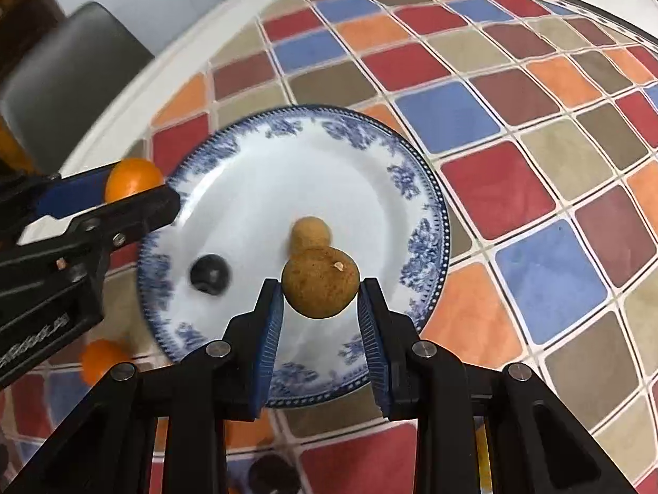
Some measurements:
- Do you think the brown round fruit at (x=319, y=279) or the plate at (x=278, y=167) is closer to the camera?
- The brown round fruit.
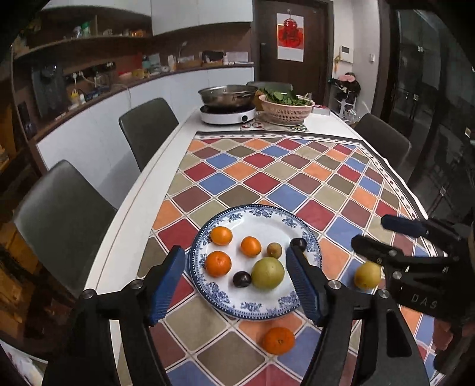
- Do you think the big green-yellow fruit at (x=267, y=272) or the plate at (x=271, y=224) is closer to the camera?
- The big green-yellow fruit.
